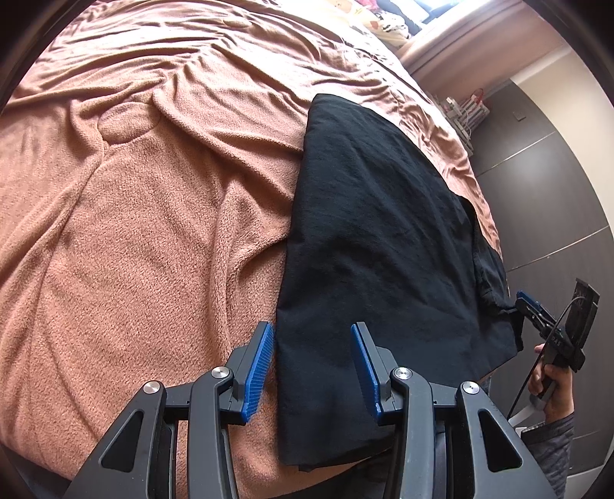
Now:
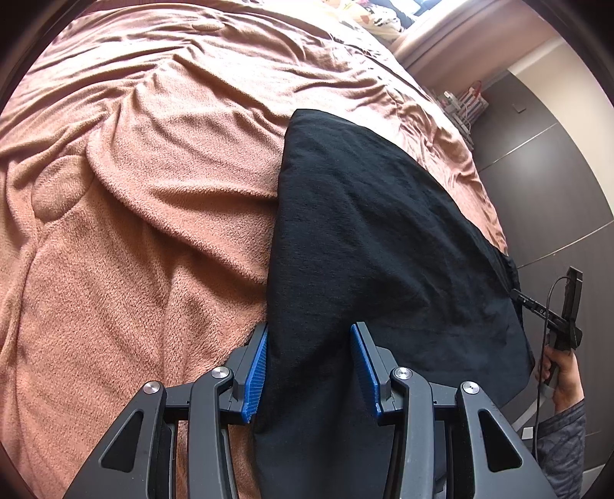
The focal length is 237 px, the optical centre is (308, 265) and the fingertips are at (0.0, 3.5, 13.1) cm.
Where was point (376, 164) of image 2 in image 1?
[376, 133]
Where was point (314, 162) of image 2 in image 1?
[330, 127]
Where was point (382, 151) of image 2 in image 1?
[381, 125]
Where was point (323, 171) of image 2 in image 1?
[338, 132]
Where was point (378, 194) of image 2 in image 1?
[377, 152]
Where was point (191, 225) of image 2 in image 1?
[244, 156]
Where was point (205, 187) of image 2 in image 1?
[253, 136]
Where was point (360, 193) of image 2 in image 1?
[365, 150]
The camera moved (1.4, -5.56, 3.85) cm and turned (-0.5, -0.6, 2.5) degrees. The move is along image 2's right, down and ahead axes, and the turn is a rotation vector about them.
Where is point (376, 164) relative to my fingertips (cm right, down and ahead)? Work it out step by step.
In image 1: (376, 133)
Lens distortion: too large to triangulate
Depth by eye ≈ 15.8 cm
Right of the camera ≈ 5.0 cm
Down from the camera ≈ -7.4 cm
Offset = (right, down, depth) − fingertips = (5.0, -7.4, 15.8) − (0.0, 3.5, 13.1) = (5.0, -10.9, 2.7) cm
Between the fingers? no
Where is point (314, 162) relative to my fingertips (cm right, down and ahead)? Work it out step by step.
In image 1: (330, 127)
Lens distortion: too large to triangulate
Depth by eye ≈ 13.6 cm
Right of the camera ≈ 0.3 cm
Down from the camera ≈ -6.4 cm
Offset = (right, down, depth) − fingertips = (0.3, -6.4, 13.6) − (0.0, 3.5, 13.1) = (0.3, -9.9, 0.5) cm
Between the fingers? no
